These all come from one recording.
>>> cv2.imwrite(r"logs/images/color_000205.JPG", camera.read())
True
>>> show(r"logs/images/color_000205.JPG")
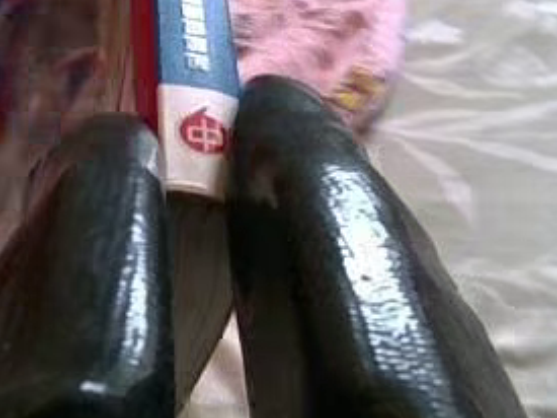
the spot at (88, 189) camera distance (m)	0.069
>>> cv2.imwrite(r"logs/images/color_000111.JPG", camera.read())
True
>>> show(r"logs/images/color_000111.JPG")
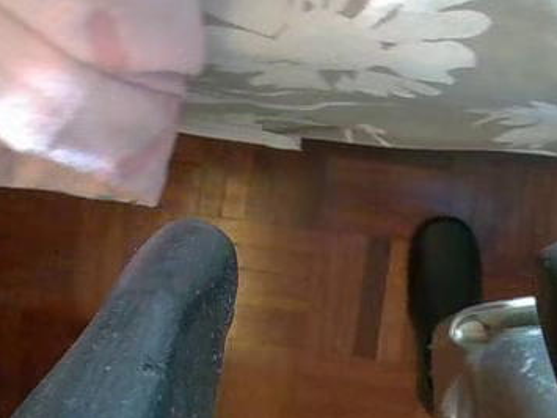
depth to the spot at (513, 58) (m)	0.219
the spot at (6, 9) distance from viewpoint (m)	0.177
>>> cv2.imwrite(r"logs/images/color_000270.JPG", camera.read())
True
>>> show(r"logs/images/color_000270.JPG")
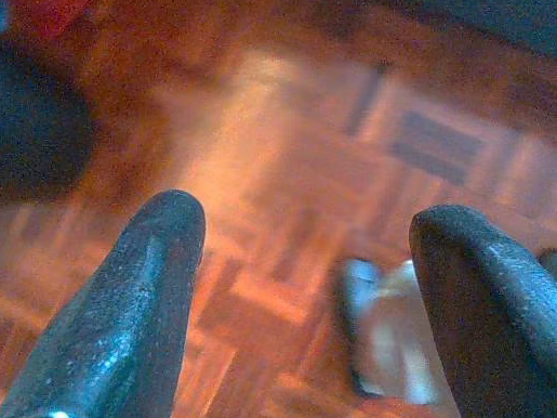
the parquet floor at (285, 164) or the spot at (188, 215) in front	spot at (188, 215)
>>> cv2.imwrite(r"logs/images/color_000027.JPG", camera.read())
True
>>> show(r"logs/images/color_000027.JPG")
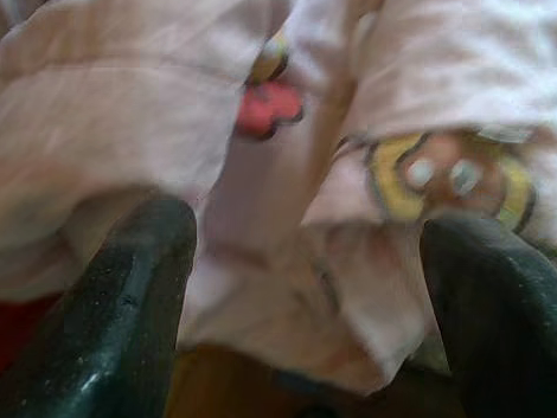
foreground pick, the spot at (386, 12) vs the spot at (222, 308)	spot at (386, 12)
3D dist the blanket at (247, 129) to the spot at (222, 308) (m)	0.114
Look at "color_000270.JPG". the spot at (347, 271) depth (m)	0.671
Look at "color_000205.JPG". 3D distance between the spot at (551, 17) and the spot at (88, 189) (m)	0.830
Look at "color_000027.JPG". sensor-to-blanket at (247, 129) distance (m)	0.266
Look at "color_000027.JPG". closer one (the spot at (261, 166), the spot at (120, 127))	spot at (120, 127)
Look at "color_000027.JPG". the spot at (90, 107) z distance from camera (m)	0.165
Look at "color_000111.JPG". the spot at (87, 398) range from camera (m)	0.061
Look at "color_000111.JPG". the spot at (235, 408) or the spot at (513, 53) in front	spot at (513, 53)
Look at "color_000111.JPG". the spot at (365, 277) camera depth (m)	0.645
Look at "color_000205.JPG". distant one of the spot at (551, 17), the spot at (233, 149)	spot at (551, 17)
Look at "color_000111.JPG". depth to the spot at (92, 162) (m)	0.211
